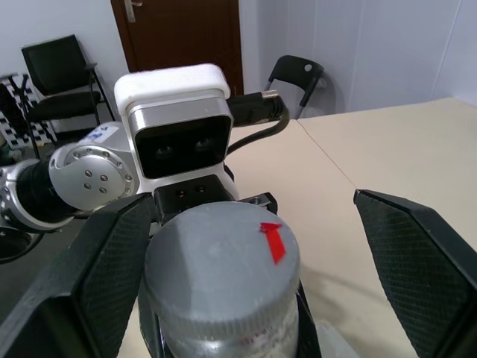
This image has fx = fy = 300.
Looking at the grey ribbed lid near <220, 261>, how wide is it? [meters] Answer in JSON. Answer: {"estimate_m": 0.042}
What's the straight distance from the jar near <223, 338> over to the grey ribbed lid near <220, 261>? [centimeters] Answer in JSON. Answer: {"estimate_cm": 1.8}
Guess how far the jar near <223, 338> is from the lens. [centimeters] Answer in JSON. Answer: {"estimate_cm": 6.8}
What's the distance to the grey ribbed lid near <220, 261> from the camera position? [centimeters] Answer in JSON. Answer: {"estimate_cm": 7.8}
